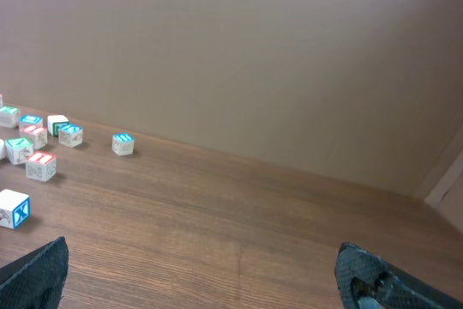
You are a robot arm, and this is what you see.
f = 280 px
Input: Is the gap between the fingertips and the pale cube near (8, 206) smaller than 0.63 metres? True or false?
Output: True
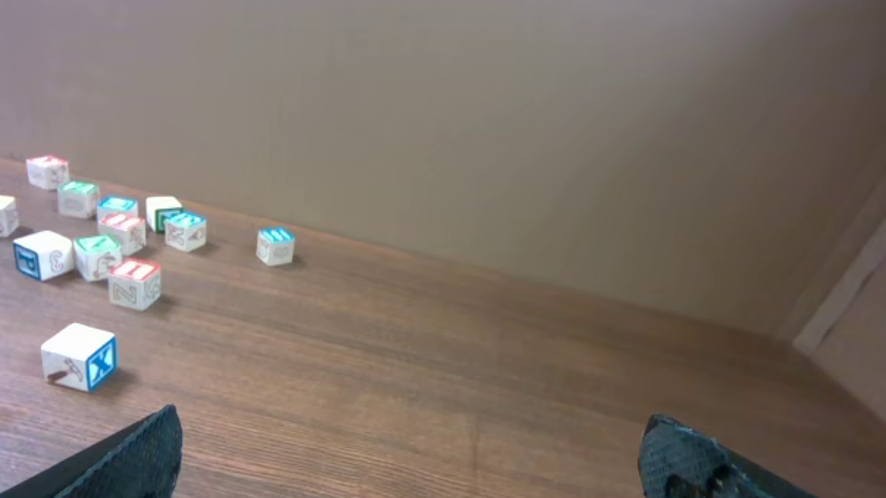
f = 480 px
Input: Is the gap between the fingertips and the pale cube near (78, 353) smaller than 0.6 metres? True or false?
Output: True
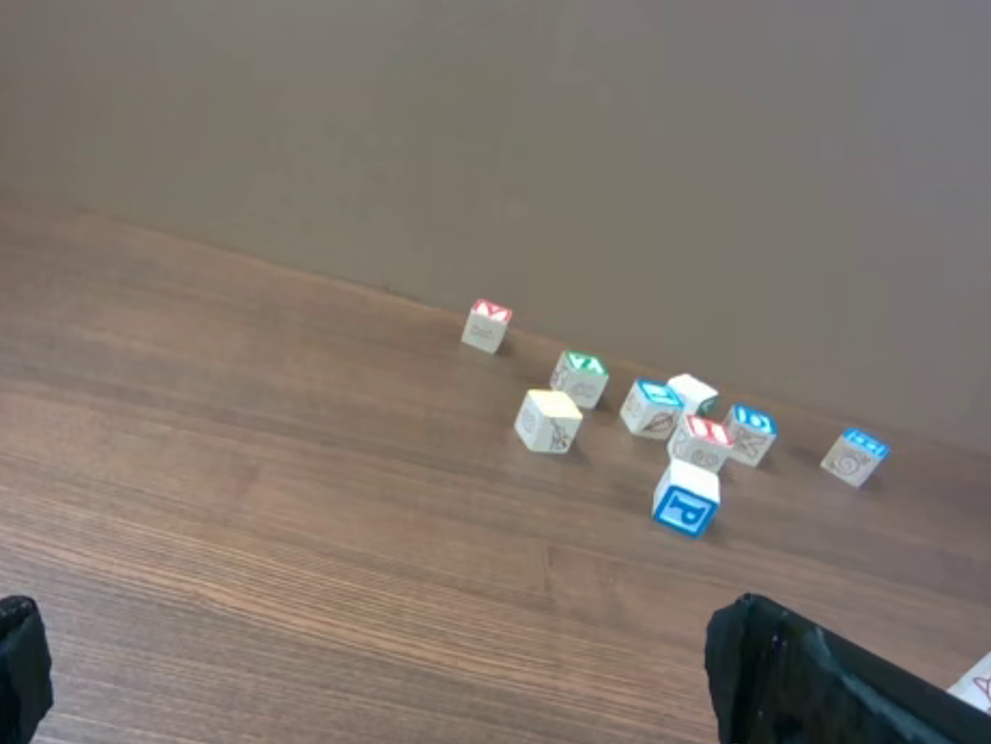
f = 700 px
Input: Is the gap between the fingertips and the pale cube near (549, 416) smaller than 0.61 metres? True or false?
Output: True
